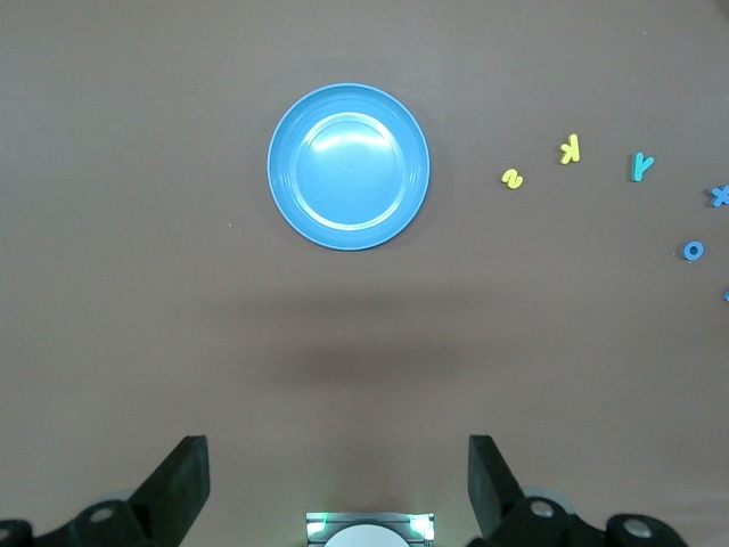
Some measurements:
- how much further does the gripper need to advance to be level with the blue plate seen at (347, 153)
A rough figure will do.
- 40 cm
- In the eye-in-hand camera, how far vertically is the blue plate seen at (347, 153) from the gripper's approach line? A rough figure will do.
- up by 18 cm
